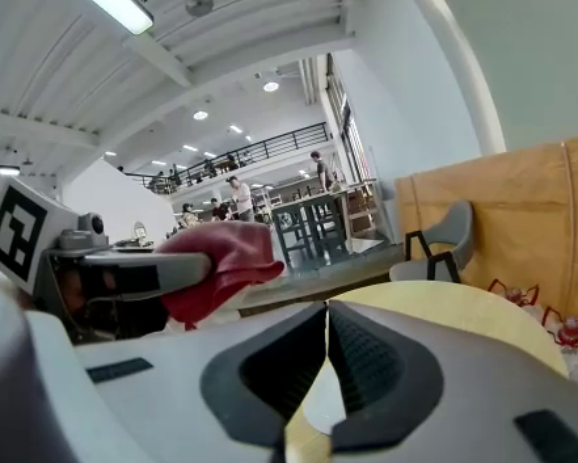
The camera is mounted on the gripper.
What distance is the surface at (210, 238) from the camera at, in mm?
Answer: 189mm
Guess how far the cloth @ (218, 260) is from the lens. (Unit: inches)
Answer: 7in
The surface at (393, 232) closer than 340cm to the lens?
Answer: Yes
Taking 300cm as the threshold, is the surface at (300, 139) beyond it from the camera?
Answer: Yes
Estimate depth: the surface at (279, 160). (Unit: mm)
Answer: 4762mm
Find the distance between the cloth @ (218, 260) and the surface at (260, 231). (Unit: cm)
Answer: 7cm
